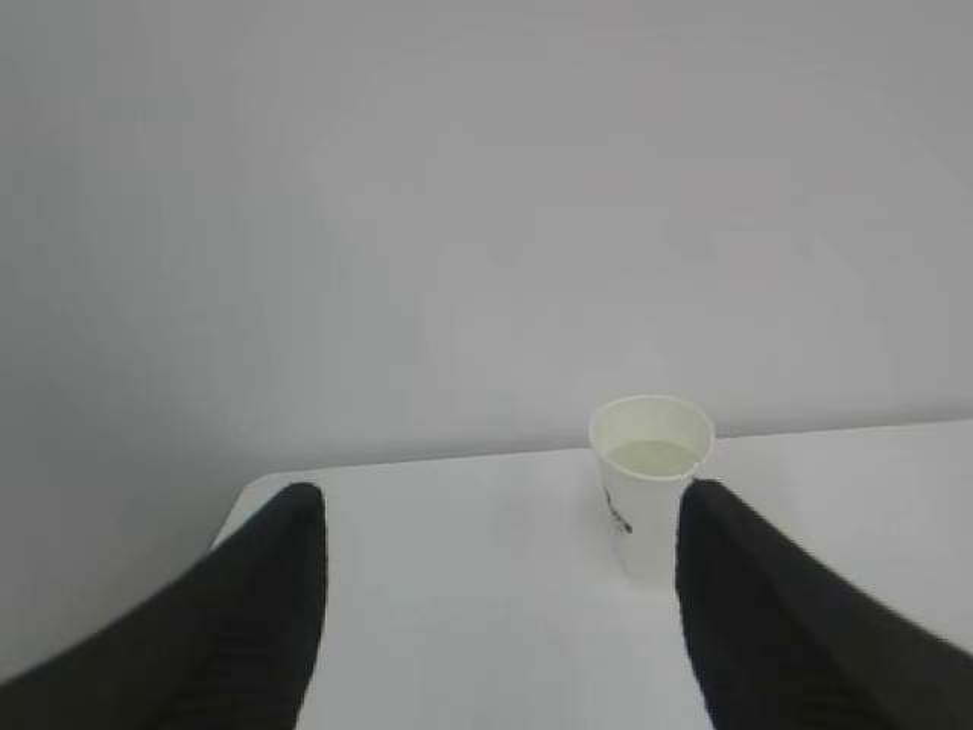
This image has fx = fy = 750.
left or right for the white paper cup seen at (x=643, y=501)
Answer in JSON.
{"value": "right"}
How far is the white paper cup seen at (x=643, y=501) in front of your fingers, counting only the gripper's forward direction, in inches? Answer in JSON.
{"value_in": 11.7}
